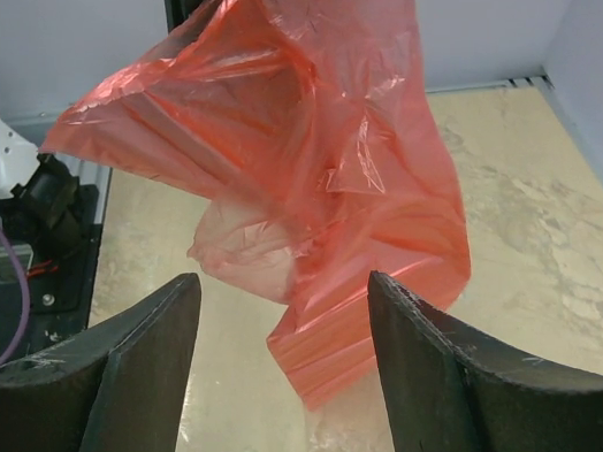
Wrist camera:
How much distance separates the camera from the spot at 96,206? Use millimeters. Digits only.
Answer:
633
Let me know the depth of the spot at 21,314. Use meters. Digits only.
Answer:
0.534
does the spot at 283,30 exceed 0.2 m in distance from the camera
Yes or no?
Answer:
no
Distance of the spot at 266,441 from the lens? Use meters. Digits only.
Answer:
0.460
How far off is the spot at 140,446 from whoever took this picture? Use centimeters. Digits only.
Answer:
8.9
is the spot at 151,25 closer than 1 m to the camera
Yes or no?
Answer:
yes
